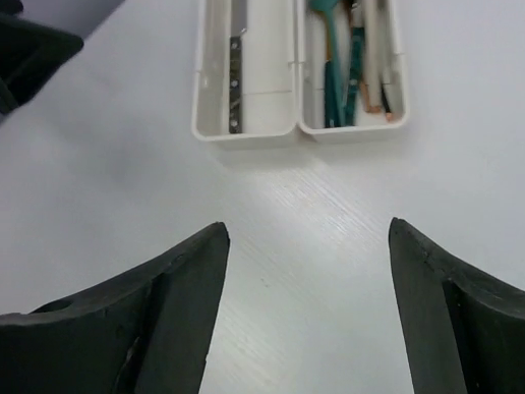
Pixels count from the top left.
Q1. With x set to the teal spoon seen at (328, 21)'s center column, would img[:, :x] contain the black-handled knife seen at (236, 47)'s center?
A1. yes

Q2. Suppose a grasp at the current spot misses the black-handled knife seen at (236, 47). Seen from the camera, which side of the black-handled knife seen at (236, 47) did the empty grasp land on, right or left?
A2. right

